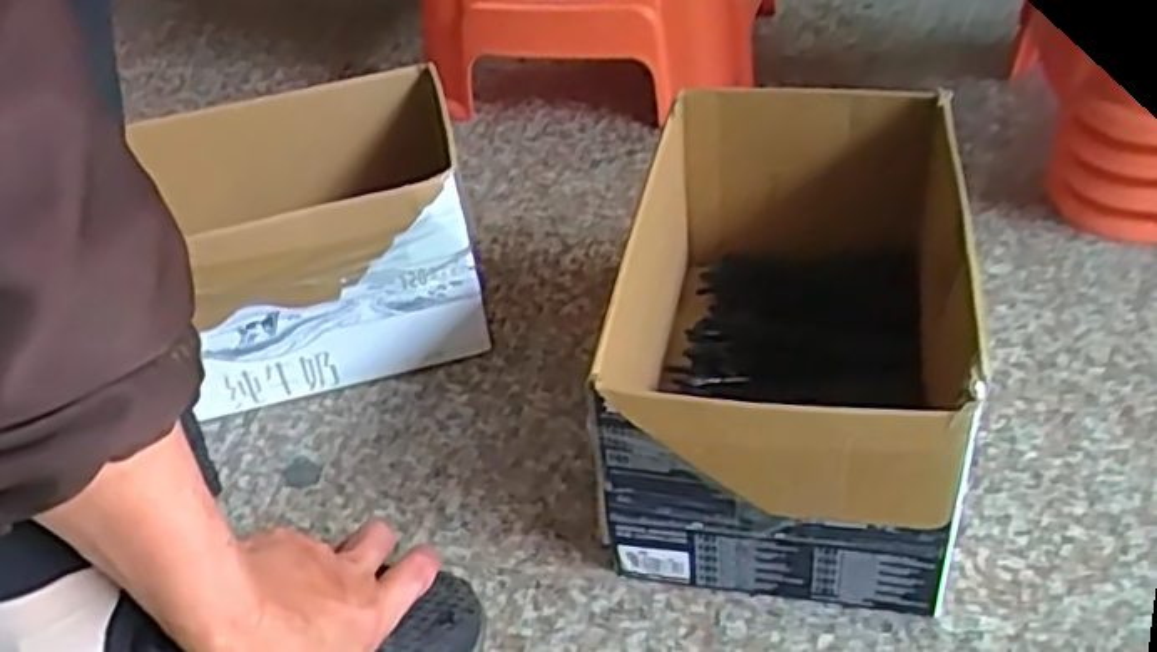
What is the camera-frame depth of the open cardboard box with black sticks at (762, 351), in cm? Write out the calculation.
Edges: (785, 88), (788, 599)
True size across the view ≈ 28.7 cm
Size in pixels = √((788 − 785)² + (599 − 88)²) = 511 px
Focal length ≈ 990 px
Distance = focal length × true size / size in pixels = 990 × 28.7 / 511 = 55.6 cm
